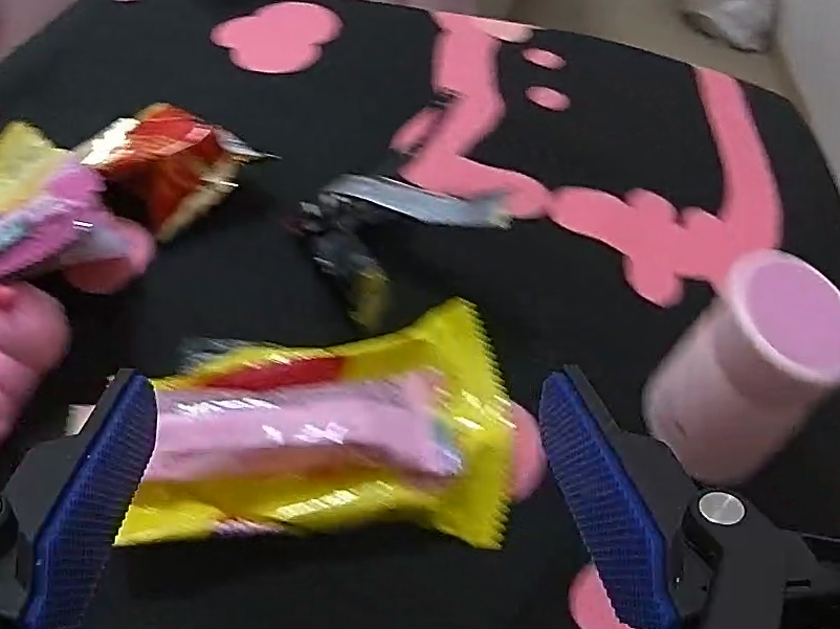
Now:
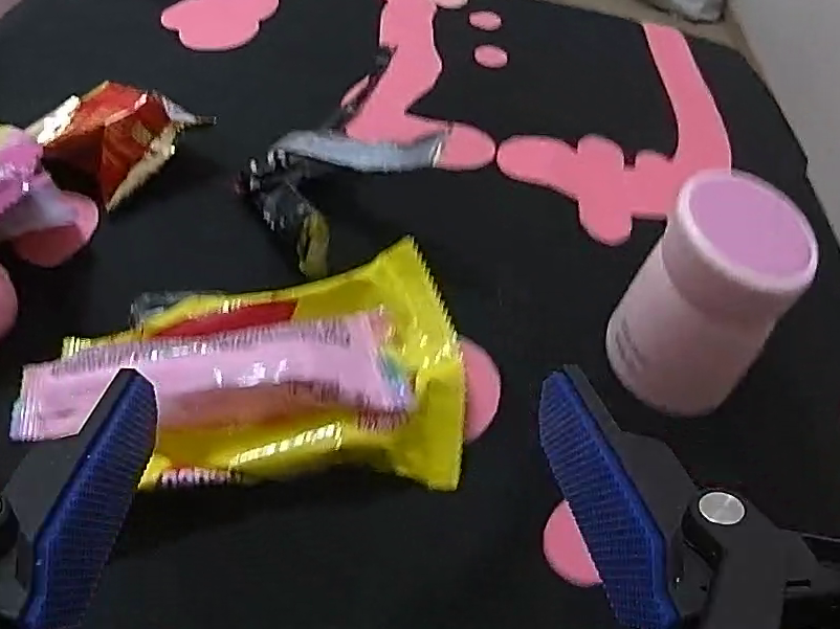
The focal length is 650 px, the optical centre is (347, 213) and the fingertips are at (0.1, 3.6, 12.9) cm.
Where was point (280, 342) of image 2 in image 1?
[332, 400]
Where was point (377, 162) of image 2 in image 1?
[435, 214]
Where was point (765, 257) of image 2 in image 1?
[810, 349]
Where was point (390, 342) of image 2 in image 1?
[440, 404]
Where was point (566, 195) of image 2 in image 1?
[615, 249]
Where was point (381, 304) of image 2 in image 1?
[433, 364]
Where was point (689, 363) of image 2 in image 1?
[728, 441]
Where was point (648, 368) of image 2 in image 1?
[688, 439]
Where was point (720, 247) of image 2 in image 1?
[769, 338]
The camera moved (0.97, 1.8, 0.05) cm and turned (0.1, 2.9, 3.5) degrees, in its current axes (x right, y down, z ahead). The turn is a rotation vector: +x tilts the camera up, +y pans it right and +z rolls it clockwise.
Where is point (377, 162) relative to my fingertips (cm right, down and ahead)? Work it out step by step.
Same point in image 1: (435, 214)
Lens distortion: small
Corrected for the turn = (435, 214) rotated by (-0.1, -2.9, -3.5) degrees = (402, 211)
Shift in y = 211 - 162 = 49 px
Pixels from centre = 211 - 213 = -2 px
Depth = (focal length · move down - pixels from centre · move ahead) / shift = (650 · 1.8 - (-2) · 0.05) / 49 = (1170 - (-0.1)) / 49 = 1170.1 / 49 = 23.9 cm
Right of the camera = (x - centre x) · depth / focal length = (377 - 347) · 23.9 / 650 = 1.1 cm
Down from the camera = (y - centre y) · depth / focal length = (162 - 213) · 23.9 / 650 = -1.9 cm
Offset = (right, down, depth) - fingertips = (1.1, -1.9, 23.9) - (0.1, 3.6, 12.9) = (1.0, -5.5, 11.0) cm
Would the fingertips close on that exact spot? no
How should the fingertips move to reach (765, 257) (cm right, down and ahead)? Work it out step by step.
Same point in image 1: (810, 349)
Lens distortion: too large to triangulate
Depth by eye ≈ 15.4 cm
Right of the camera ≈ 11.7 cm
Down from the camera ≈ 1.2 cm
Offset = (right, down, depth) - fingertips = (11.7, 1.2, 15.4) - (0.1, 3.6, 12.9) = (11.6, -2.4, 2.5) cm
Would the fingertips close on that exact spot? no
